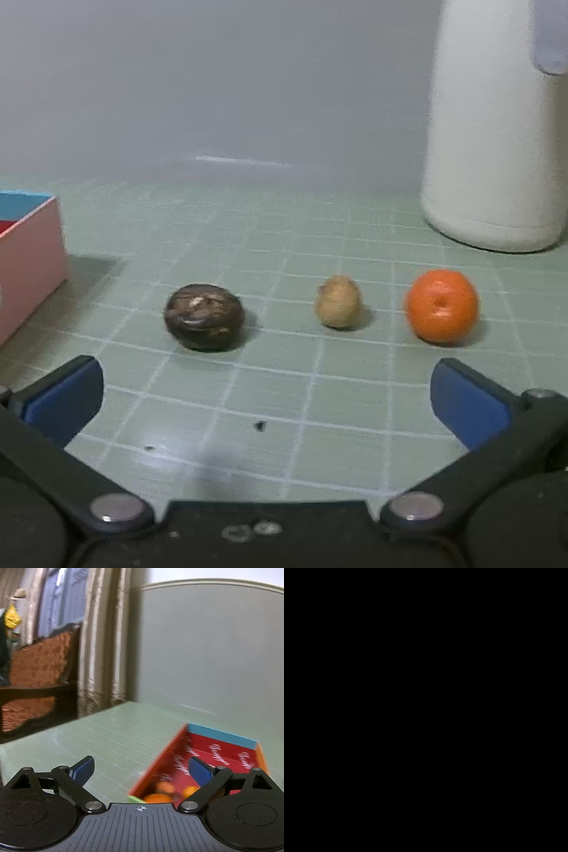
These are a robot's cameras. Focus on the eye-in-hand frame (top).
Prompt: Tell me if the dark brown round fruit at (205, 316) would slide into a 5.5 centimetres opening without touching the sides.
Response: Yes.

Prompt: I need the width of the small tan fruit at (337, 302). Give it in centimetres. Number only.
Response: 2.6

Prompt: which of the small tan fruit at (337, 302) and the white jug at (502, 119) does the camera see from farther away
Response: white jug

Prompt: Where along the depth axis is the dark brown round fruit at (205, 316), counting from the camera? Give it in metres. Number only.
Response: 0.239

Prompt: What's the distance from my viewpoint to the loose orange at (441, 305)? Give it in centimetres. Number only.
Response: 23.6

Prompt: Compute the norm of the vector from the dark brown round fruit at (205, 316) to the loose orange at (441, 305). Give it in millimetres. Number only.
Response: 114

